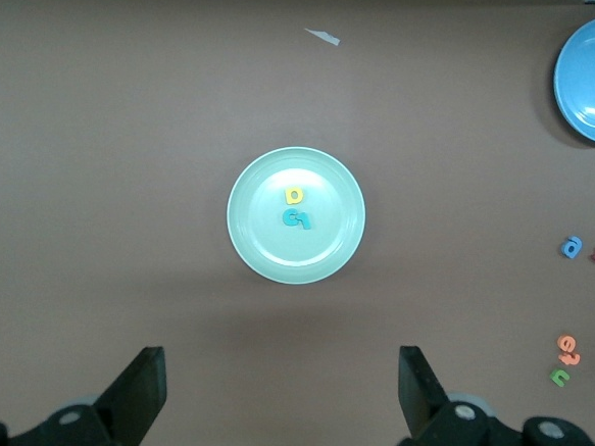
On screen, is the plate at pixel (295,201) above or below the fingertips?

The plate at pixel (295,201) appears above the fingertips in the camera image.

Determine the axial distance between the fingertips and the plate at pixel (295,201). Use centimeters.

I'd say 42.5 cm.

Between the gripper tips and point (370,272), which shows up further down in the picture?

In the picture, the gripper tips appear further down.

